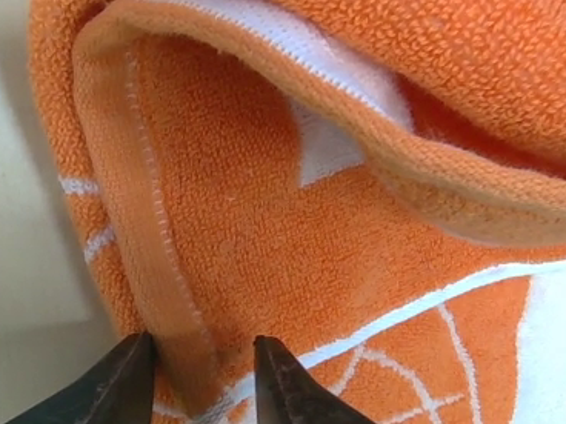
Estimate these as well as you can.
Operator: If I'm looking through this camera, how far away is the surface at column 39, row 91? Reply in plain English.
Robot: 5.1 inches from the camera.
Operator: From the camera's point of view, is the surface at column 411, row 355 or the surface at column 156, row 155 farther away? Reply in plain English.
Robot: I think the surface at column 411, row 355.
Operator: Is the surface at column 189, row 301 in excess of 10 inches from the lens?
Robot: no
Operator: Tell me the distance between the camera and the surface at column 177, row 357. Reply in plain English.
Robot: 5.9 inches, roughly.
